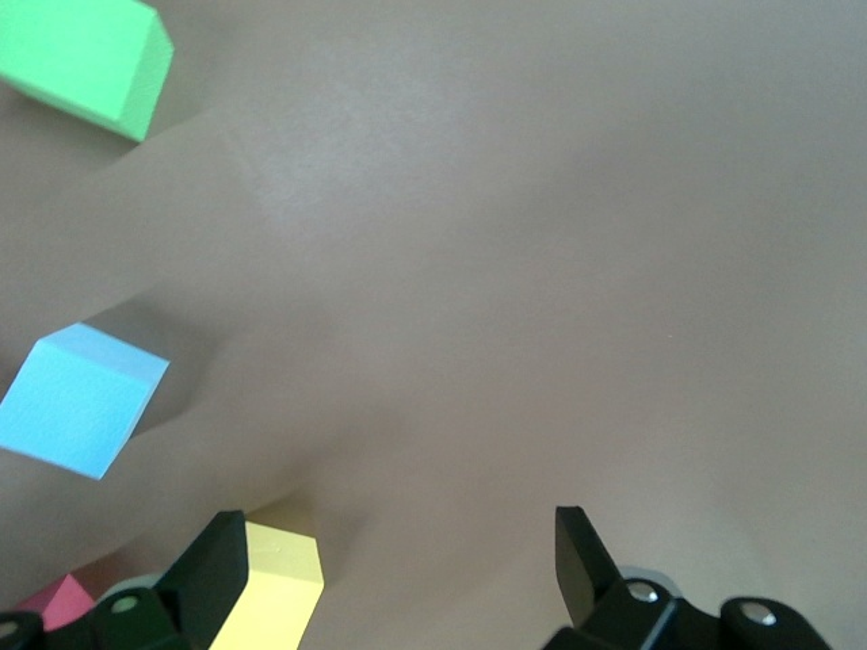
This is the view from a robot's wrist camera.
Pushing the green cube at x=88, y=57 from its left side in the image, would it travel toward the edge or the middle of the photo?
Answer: The middle.
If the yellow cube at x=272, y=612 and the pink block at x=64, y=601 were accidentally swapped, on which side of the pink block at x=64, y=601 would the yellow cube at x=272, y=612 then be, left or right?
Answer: Left.
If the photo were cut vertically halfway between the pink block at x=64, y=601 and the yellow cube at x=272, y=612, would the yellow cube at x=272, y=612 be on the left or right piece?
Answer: Right.
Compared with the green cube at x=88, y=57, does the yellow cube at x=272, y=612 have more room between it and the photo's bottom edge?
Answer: No.
